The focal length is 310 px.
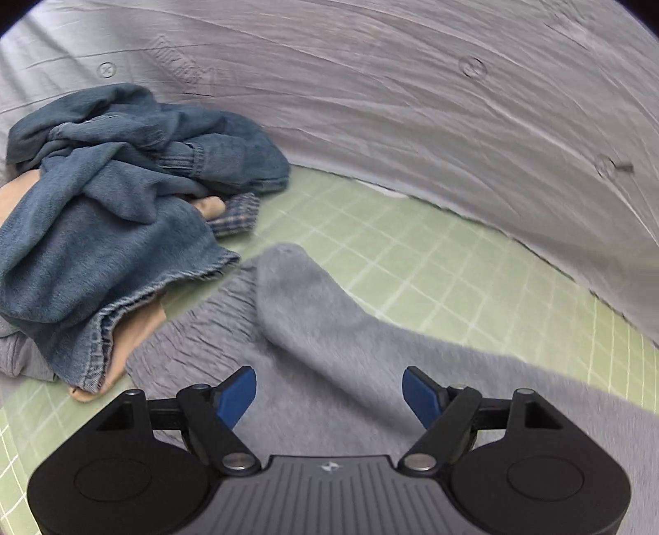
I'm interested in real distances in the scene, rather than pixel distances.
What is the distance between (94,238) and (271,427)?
212 millimetres

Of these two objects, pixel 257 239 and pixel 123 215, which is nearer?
pixel 123 215

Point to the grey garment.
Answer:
(313, 329)

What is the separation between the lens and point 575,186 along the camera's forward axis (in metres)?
0.254

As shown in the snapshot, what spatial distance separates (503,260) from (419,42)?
278 millimetres

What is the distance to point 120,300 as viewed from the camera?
0.676 feet

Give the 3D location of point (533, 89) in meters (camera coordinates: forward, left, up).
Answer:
(0.219, -0.222, 0.228)

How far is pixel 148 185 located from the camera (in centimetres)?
21.6

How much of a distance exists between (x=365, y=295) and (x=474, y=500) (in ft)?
0.770

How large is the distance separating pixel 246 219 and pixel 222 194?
66 millimetres

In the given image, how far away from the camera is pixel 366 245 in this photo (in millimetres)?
317

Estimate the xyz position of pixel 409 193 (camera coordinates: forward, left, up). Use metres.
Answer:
(0.377, -0.104, 0.138)

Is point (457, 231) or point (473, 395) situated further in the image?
point (457, 231)

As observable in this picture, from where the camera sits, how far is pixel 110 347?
0.668ft

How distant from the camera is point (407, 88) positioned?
0.972ft

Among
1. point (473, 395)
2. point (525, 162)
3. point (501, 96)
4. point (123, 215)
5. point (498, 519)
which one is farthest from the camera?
point (525, 162)

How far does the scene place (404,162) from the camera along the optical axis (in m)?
0.363

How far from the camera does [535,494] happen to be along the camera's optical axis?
42 mm
